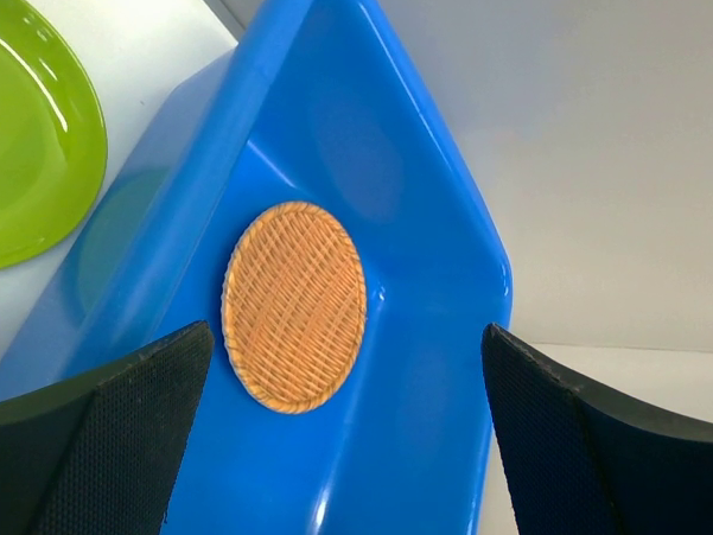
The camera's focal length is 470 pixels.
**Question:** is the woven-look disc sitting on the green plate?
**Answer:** No, it isn't.

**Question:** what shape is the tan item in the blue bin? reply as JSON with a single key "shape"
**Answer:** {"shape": "round"}

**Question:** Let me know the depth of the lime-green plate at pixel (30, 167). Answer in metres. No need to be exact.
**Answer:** Estimated at 0.25 metres.

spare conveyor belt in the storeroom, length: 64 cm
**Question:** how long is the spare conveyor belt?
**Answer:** The spare conveyor belt is 64 cm long.

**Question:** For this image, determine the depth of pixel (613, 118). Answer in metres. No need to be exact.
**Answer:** Around 0.39 metres.

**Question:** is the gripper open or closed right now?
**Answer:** The gripper is open, with its two fingers spread apart.

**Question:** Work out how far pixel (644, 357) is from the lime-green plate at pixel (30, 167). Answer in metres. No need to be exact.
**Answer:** Best guess: 0.86 metres.

